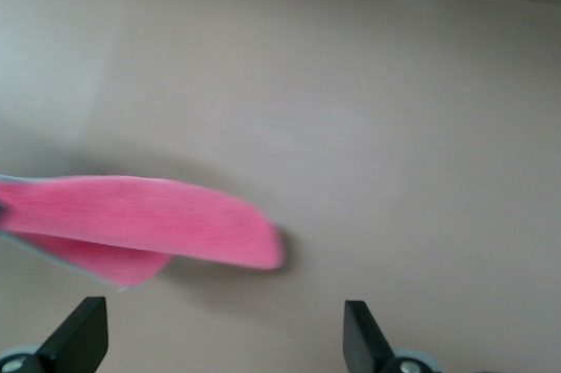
What advance is still needed to bring the fingertips level with the pink cloth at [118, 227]? I need it in centimetres. Reply in plain English. -> Only counting the approach direction, the pink cloth is forward of the fingertip plane by 22 cm.
how far is the pink cloth off the gripper centerline, left or right? I need it in centimetres. Reply in plain English. -> The TCP must translate sideways to align with the pink cloth, by 12 cm to the left.
